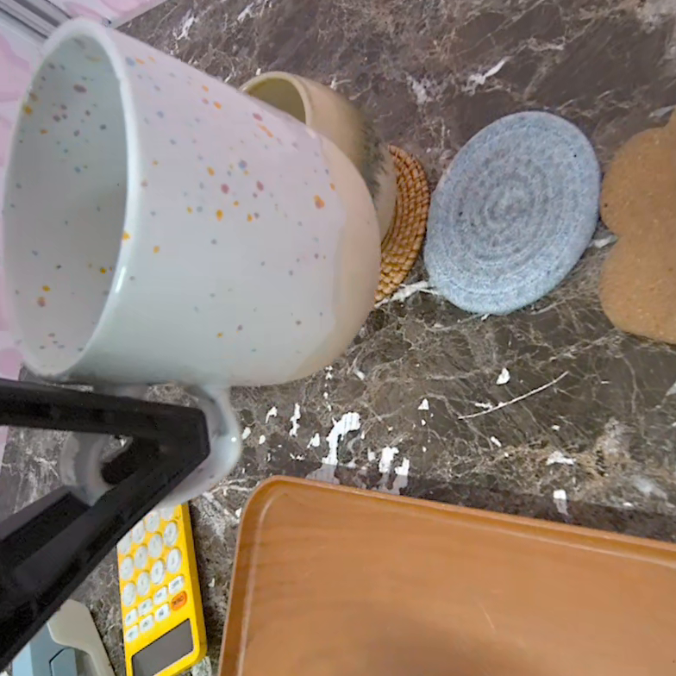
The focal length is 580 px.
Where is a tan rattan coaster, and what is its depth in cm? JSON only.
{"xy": [404, 221], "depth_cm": 36.3}
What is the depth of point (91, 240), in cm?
19.9
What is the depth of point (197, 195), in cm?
14.0
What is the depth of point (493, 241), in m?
0.323
